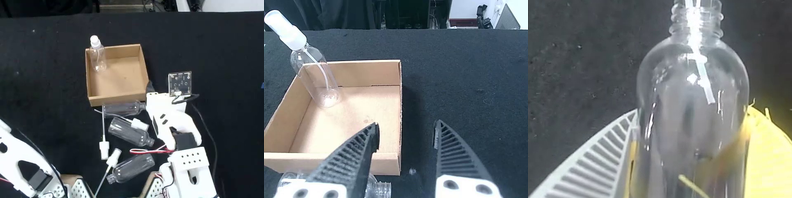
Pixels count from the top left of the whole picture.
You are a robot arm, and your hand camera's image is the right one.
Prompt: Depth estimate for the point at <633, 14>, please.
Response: 0.149 m

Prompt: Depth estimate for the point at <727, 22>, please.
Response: 0.143 m

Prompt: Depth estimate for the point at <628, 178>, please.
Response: 0.101 m

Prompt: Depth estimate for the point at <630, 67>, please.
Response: 0.155 m

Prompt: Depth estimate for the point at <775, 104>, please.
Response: 0.149 m

